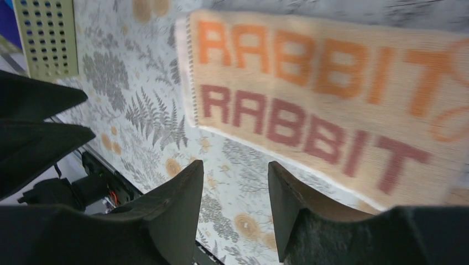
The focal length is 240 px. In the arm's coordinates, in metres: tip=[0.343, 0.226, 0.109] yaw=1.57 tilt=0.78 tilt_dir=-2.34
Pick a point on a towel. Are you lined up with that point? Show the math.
Towel: pixel (339, 95)
Spot straight below the gripper: (295, 124)
Error right in the picture: about 0.035 m
Error up in the picture: about 0.032 m
Picture right, in the arm's axes = (cos(yaw), sin(yaw)) = (cos(1.57), sin(1.57)) = (0.001, 1.000)
Picture up, in the arm's axes = (-sin(yaw), cos(yaw)) = (-1.000, 0.001)
Move = error right * picture right + error up * picture up = 0.035 * (0.001, 1.000) + 0.032 * (-1.000, 0.001) = (-0.032, 0.035) m
Target = tip + move = (0.343, 0.226) + (-0.032, 0.035) = (0.311, 0.261) m
Distance to move = sqrt((-0.032)^2 + 0.035^2) = 0.047 m
Lined up (within 0.02 m)? 0.047 >= 0.02, so no
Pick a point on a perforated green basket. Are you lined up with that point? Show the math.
Perforated green basket: pixel (44, 16)
Spot straight below the gripper: (295, 124)
Error right in the picture: about -0.426 m
Error up in the picture: about 0.113 m
Picture right, in the arm's axes = (cos(yaw), sin(yaw)) = (cos(1.57), sin(1.57)) = (0.001, 1.000)
Picture up, in the arm's axes = (-sin(yaw), cos(yaw)) = (-1.000, 0.001)
Move = error right * picture right + error up * picture up = -0.426 * (0.001, 1.000) + 0.113 * (-1.000, 0.001) = (-0.113, -0.426) m
Target = tip + move = (0.343, 0.226) + (-0.113, -0.426) = (0.230, -0.200) m
Distance to move = sqrt((-0.113)^2 + (-0.426)^2) = 0.441 m
Lined up (within 0.02 m)? 0.441 >= 0.02, so no
